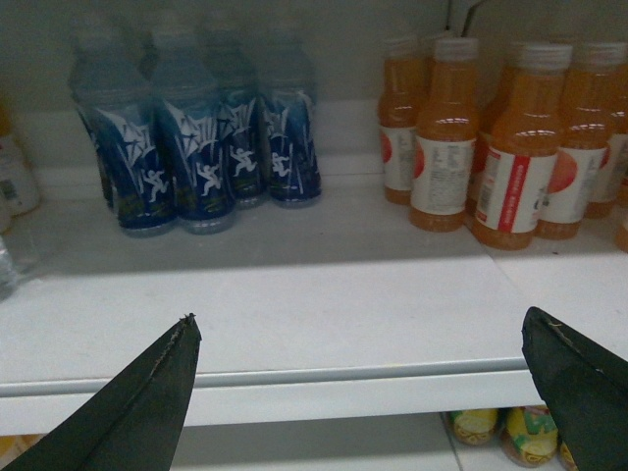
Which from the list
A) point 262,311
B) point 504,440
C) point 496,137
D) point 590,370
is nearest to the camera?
point 590,370

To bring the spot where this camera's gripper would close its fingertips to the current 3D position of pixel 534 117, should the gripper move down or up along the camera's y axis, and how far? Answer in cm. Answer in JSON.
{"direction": "up", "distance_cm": 14.4}

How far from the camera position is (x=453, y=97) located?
15.36 inches

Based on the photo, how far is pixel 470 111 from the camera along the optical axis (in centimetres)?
39.5

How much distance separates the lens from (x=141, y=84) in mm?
397

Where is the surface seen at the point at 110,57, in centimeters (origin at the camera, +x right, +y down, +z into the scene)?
(-21.0, -18.8, 38.4)

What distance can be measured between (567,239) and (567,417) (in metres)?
0.42

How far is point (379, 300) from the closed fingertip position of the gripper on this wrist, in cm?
25.6

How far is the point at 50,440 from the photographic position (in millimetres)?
63

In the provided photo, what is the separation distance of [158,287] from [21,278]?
0.480ft

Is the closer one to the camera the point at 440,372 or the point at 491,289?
the point at 440,372

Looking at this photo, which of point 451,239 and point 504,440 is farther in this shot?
point 504,440

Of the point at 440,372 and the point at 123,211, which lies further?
the point at 123,211

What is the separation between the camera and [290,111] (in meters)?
0.45

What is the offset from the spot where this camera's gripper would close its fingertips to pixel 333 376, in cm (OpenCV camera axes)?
(-0.2, 7.1, 18.4)

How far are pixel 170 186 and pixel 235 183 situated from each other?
0.08 metres

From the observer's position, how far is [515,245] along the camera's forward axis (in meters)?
0.42

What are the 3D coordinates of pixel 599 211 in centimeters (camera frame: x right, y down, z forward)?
(33.2, -4.3, 47.0)

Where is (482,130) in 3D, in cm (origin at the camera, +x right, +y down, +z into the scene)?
(17.2, -12.6, 42.3)

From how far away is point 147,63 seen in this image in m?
0.40

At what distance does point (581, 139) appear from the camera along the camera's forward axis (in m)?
0.38

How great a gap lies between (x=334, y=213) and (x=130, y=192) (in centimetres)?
23.8

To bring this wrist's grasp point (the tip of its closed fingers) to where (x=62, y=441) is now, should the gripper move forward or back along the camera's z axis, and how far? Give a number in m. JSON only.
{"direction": "back", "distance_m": 0.038}

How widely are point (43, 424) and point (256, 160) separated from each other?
34.0cm

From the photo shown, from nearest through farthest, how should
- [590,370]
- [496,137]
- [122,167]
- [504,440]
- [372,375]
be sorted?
1. [590,370]
2. [372,375]
3. [496,137]
4. [122,167]
5. [504,440]

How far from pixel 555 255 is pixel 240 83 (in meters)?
0.39

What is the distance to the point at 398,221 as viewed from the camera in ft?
1.57
